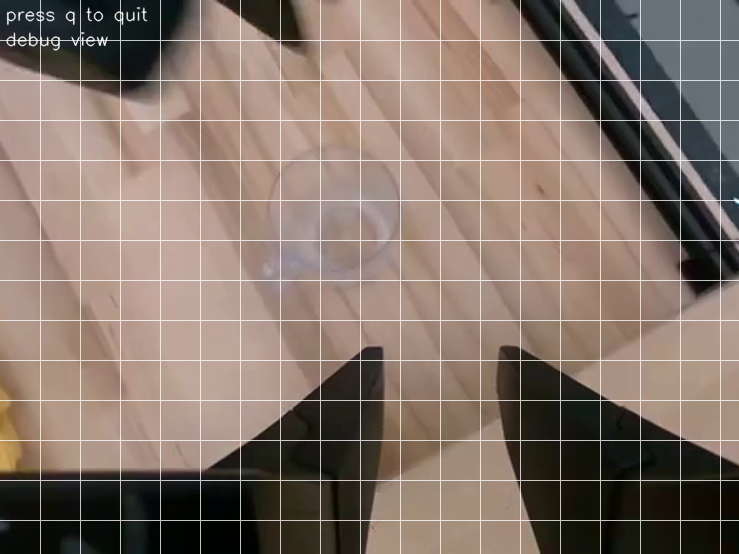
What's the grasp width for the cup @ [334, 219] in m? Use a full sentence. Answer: Measured across, the cup @ [334, 219] comes to 0.094 meters.
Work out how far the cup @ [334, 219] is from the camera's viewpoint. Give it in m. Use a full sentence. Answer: The z-distance from the camera to the cup @ [334, 219] is 0.356 meters.
